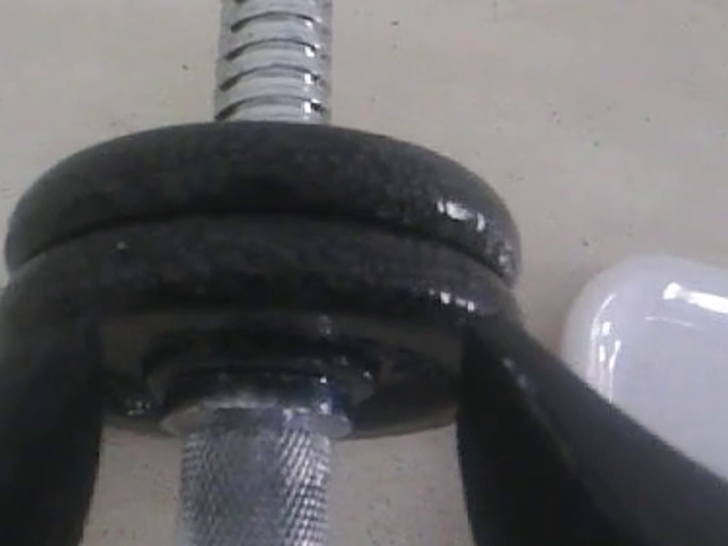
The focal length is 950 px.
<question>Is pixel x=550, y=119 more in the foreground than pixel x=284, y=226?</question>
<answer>no</answer>
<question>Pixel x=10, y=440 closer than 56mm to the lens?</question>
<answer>no</answer>
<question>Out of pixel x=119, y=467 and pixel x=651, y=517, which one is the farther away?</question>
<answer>pixel x=119, y=467</answer>
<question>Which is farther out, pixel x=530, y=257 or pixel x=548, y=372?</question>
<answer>pixel x=530, y=257</answer>
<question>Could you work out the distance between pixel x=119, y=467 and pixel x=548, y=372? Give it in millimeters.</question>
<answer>121mm</answer>
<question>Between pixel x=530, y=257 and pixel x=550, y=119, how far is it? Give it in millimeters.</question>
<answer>42mm</answer>
